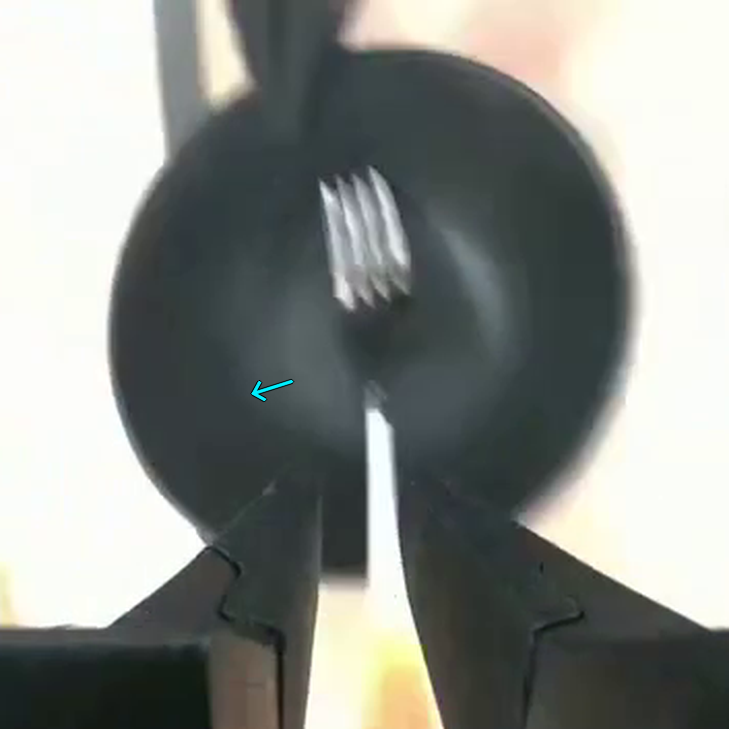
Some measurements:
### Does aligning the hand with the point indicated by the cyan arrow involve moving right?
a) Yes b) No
b) No

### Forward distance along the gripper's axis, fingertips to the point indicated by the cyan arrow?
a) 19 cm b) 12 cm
b) 12 cm

